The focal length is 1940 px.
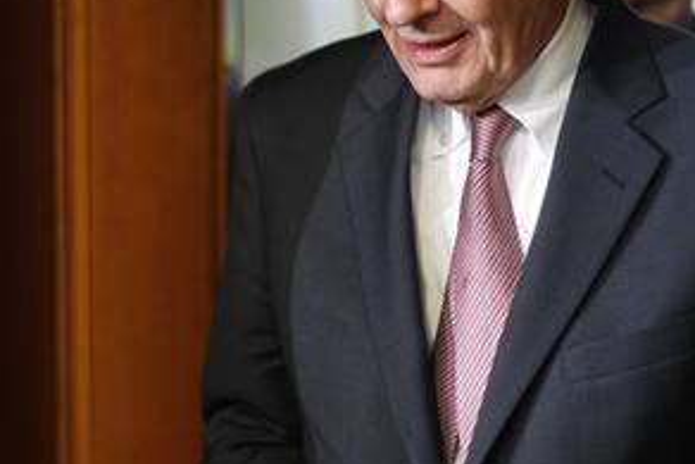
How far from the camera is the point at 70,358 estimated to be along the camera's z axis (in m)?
2.35

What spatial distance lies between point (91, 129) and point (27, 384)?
0.32 metres

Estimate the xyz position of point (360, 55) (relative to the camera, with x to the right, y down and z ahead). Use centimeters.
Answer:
(1, -16, 180)

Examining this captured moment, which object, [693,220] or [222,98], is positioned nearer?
[693,220]

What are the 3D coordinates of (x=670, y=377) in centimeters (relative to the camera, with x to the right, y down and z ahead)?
(26, 12, 156)

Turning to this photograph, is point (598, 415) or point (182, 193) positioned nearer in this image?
point (598, 415)

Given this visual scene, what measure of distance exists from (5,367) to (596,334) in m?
0.96

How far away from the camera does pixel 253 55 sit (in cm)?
269

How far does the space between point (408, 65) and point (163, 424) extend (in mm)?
837

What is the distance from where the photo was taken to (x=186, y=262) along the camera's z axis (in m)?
2.32

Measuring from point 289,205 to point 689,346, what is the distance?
0.39 m

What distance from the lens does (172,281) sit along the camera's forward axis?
7.61 ft

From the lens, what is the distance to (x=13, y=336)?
2307 millimetres

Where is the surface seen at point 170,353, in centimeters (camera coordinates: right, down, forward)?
(-21, 15, 232)

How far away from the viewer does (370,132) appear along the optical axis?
1.71m

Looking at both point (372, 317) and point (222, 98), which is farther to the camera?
point (222, 98)

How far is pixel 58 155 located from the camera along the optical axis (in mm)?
2318

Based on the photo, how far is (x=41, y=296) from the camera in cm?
233

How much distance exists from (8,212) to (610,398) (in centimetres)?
97

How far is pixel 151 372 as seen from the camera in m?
2.33

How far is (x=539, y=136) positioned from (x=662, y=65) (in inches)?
4.8
